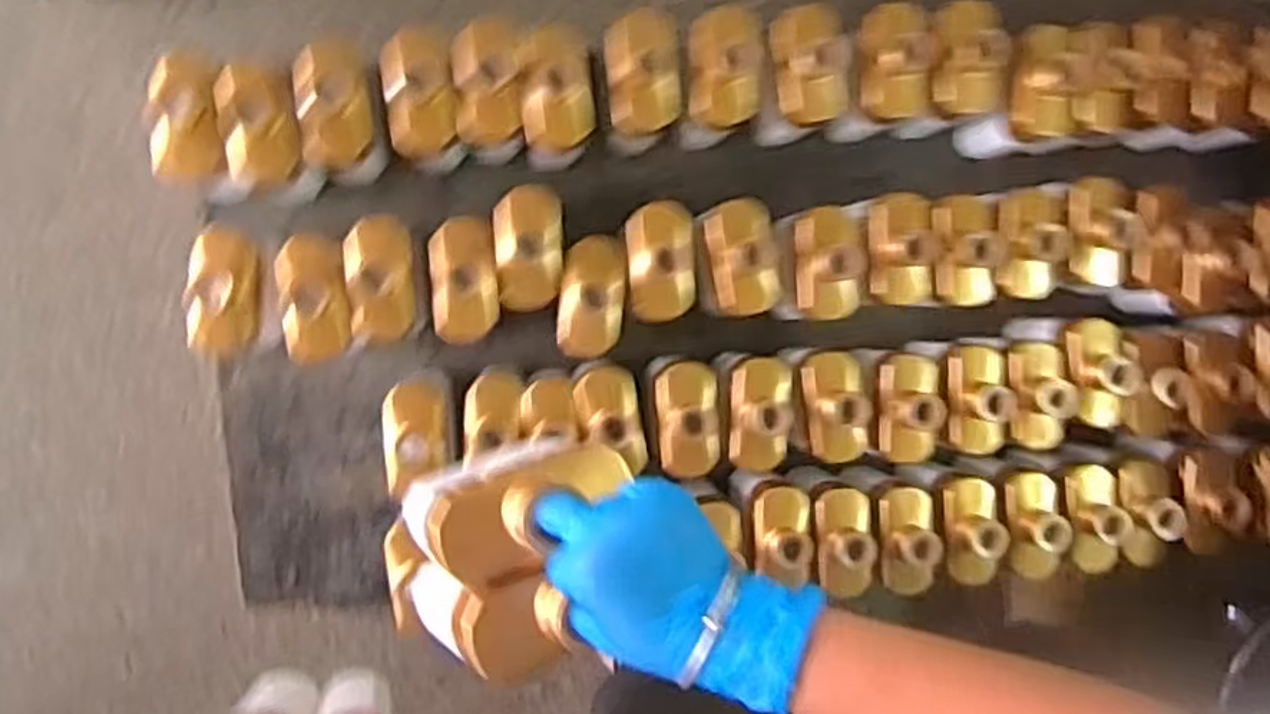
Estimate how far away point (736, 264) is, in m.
0.835
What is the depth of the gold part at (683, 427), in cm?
87.8
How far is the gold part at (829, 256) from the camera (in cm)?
88.4
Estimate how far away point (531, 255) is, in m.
0.817
